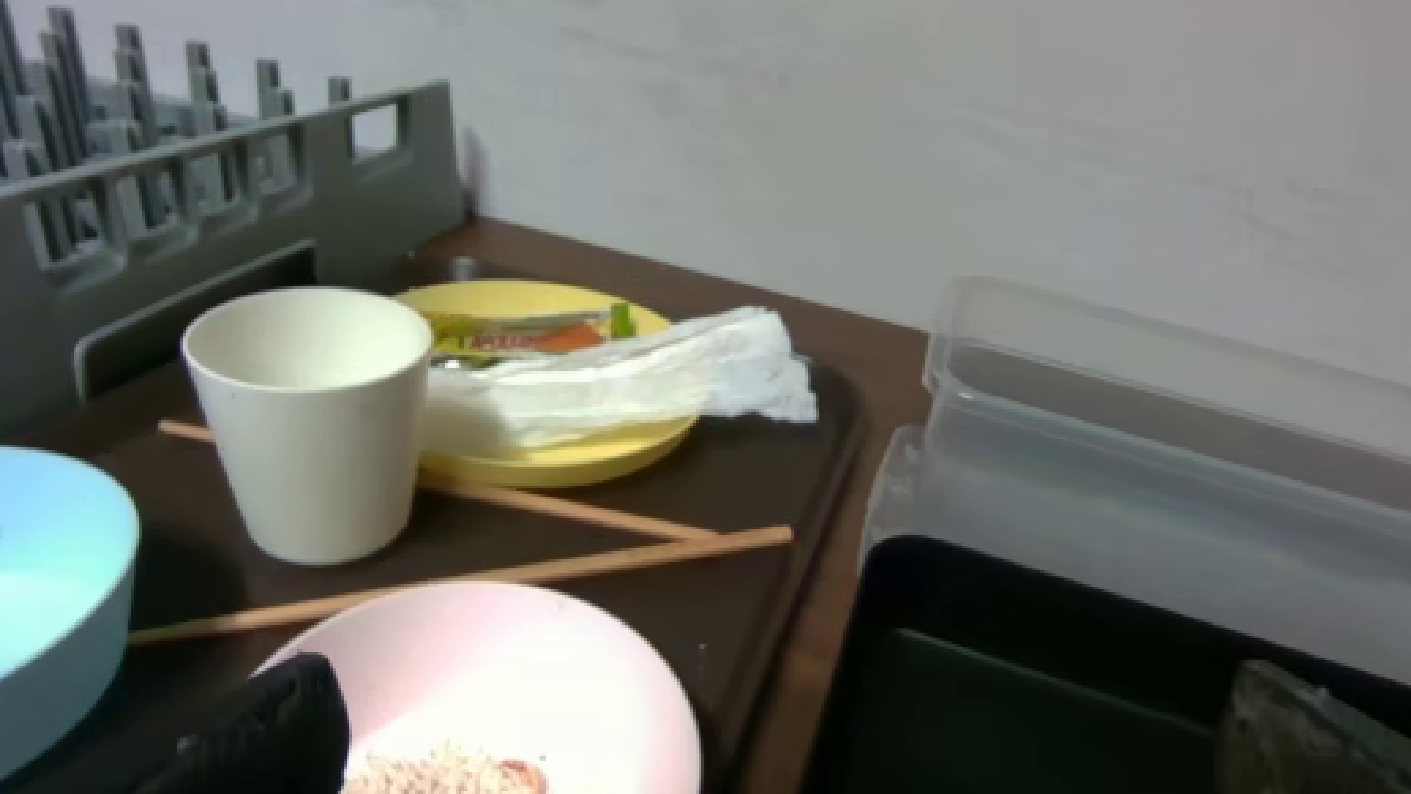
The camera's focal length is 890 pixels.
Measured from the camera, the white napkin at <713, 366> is 44.9 cm away.
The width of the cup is 6.9 cm.
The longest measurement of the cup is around 10.1 cm.
